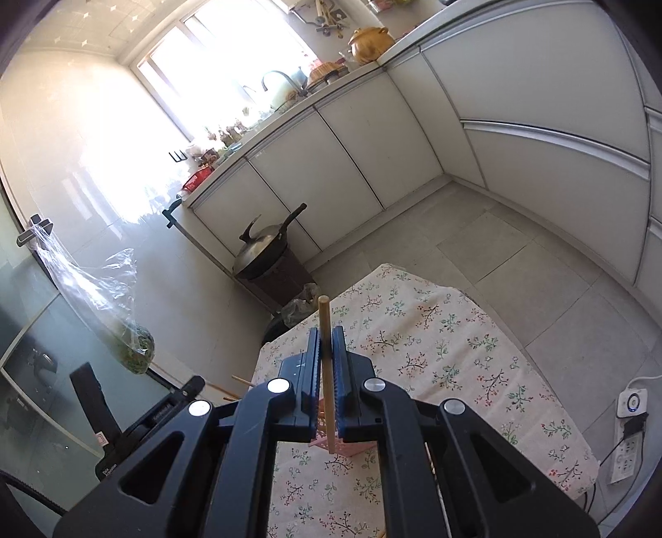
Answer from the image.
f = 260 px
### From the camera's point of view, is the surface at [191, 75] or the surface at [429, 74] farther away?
the surface at [191, 75]

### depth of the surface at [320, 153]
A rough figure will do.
approximately 112 cm

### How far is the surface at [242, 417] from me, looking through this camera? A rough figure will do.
approximately 6 cm

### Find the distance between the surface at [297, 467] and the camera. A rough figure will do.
approximately 38 cm

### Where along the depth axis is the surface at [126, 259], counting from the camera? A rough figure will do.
approximately 41 cm

